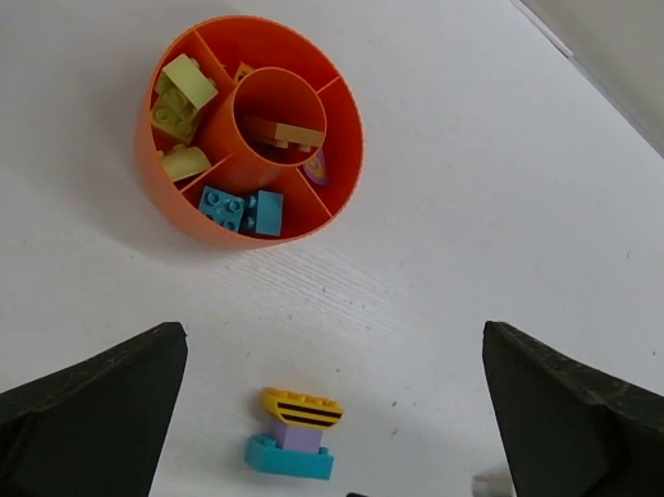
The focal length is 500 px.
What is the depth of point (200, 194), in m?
0.357
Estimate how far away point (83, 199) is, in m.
0.352
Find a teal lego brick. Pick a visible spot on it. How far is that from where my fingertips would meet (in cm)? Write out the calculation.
Where the fingertips would meet: pixel (330, 332), depth ≈ 14.9 cm
Teal lego brick: pixel (265, 456), depth ≈ 37.9 cm
Forward = object depth − fingertip depth = 37.9 − 14.9 = 23.0 cm
Right of the fingertips ≈ -5.9 cm
Down from the fingertips ≈ 11.9 cm
Straight-line distance = √(forward² + right² + down²) = √(23.0² + (-5.9)² + 11.9²) = 26.6 cm
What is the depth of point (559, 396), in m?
0.095
